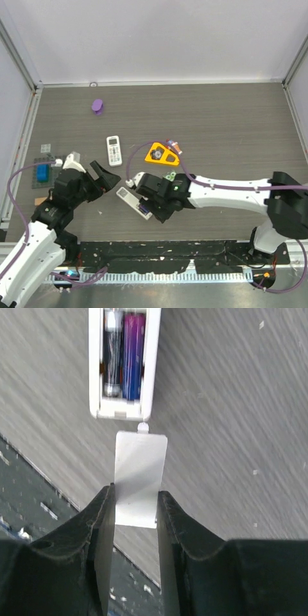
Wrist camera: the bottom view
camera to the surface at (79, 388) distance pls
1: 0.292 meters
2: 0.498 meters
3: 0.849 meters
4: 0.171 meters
4: 0.171 meters
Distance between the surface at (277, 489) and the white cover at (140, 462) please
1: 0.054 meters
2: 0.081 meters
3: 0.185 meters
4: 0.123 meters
4: 0.123 meters
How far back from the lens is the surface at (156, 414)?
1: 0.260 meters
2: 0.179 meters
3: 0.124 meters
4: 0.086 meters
2: 0.179 meters
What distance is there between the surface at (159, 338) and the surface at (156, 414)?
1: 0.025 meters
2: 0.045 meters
2: 0.045 meters
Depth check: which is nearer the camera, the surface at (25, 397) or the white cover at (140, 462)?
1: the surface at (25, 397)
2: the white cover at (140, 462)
2: the white cover at (140, 462)
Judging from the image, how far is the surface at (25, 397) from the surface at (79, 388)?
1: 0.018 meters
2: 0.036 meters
2: 0.036 meters
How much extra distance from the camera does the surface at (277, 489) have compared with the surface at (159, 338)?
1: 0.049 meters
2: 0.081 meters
1: 0.049 meters
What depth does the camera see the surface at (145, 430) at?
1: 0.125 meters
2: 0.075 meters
1: 0.125 meters
